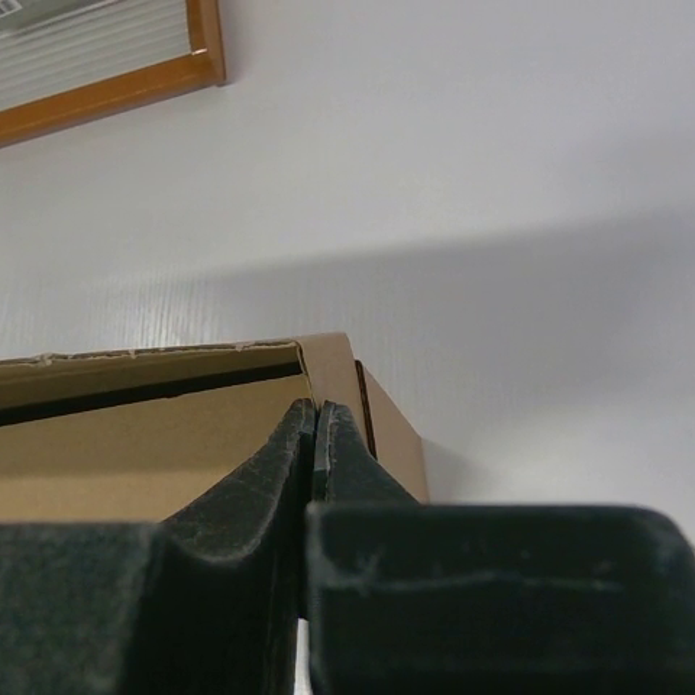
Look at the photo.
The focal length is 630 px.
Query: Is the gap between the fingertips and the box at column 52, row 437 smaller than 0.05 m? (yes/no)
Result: no
